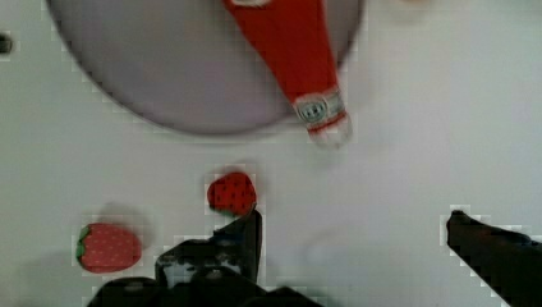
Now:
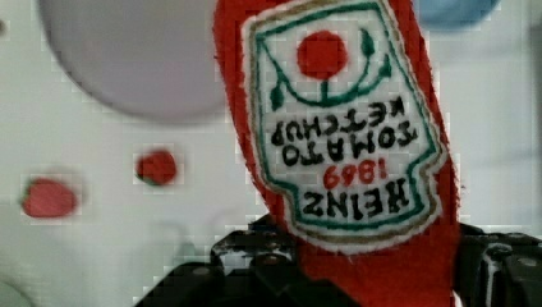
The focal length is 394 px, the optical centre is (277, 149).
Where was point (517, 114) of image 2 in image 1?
[462, 74]
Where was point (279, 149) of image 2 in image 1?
moved
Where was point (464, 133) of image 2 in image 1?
[402, 106]
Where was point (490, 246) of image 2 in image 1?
on the gripper
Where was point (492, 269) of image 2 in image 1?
on the gripper
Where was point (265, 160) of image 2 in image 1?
moved
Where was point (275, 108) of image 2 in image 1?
moved
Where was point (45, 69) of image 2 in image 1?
out of view
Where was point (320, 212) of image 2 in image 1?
moved
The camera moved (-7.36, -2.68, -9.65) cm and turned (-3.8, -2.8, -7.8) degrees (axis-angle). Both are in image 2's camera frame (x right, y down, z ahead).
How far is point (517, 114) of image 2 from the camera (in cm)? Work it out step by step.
Match in image 1: (462, 74)
Lens distortion: small
Without the rotation = (462, 74) rotated by (3.8, 2.8, 7.8) degrees = (499, 73)
Disparity in y = 73 - 114 = -41 px
Pixels from centre = 73 - 149 = -76 px
Depth = (focal length * move down - pixels from centre * move ahead) / disparity = (394 * (-2.68) - (-76) * (-9.65)) / (-41) = (-1055.92 - 733.4) / (-41) = -1789.32 / (-41) = 43.6 cm
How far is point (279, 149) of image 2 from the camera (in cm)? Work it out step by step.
Match in image 1: it moved, so can't triangulate
Depth by eye ~ 14.4 cm
